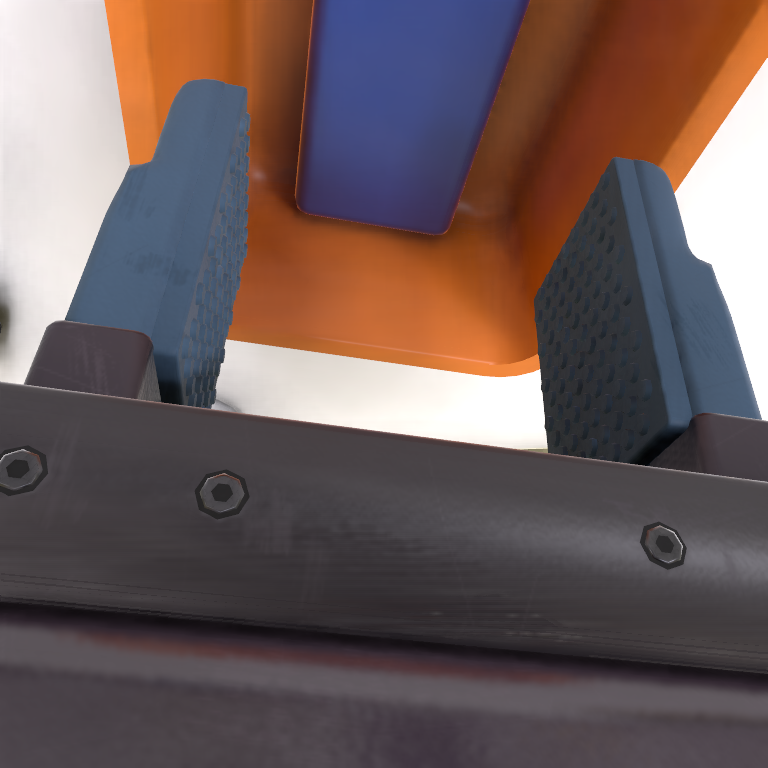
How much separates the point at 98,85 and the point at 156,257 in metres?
0.150

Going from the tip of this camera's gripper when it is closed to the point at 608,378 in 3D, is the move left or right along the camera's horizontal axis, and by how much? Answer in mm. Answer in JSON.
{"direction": "right", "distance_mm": 29}

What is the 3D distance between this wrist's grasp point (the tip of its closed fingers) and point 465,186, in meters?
0.104

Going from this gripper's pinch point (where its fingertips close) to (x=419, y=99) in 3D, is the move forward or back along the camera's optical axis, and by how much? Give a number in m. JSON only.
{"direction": "forward", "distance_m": 0.052}

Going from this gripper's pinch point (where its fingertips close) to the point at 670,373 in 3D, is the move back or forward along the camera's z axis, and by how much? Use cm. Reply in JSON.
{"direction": "back", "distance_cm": 3.6}

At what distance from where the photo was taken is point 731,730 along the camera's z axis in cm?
5.9

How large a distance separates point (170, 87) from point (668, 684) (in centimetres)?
14.1

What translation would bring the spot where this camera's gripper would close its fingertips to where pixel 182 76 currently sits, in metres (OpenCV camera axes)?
(-0.049, -0.035, 0.023)

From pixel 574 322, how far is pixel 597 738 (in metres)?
0.076

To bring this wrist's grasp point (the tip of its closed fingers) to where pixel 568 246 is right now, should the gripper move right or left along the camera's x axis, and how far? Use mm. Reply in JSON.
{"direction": "right", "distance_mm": 29}

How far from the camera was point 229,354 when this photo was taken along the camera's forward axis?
31.4 cm

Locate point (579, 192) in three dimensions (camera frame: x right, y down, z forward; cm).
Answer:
(5.1, -5.0, 18.1)

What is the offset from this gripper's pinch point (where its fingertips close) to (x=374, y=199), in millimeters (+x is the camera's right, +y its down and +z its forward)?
(-8, -23, 80)

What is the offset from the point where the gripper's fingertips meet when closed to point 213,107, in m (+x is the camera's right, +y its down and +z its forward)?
(-0.030, -0.009, -0.025)

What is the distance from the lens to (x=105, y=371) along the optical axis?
0.074 metres

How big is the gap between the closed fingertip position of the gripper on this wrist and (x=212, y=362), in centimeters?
4.7

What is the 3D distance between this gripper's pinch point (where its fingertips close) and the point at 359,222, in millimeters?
92

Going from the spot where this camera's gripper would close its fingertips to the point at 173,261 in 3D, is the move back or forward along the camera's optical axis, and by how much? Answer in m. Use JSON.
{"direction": "back", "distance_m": 0.041}

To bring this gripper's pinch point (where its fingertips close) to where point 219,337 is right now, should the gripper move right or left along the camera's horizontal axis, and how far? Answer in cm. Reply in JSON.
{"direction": "left", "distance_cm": 3.1}

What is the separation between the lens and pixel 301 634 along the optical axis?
0.060 meters
